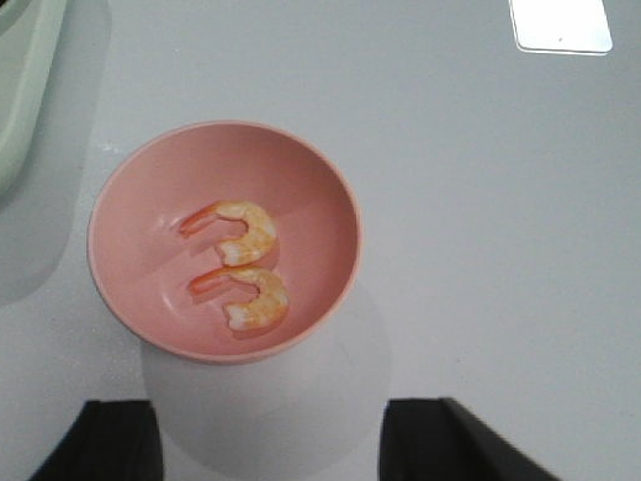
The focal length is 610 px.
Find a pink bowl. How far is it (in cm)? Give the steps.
Location: (199, 165)
Opposite edges: (108, 182), (341, 299)
Size in pixels = sqrt((341 - 108)**2 + (299 - 182)**2) = 261 px
Actual size ~ 13.3 cm
Distance from the camera = focal length * actual size / size in pixels = 610 * 13.3 / 261 = 31.1 cm
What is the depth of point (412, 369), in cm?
33.3
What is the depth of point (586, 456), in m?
0.32
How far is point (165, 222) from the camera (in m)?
0.35
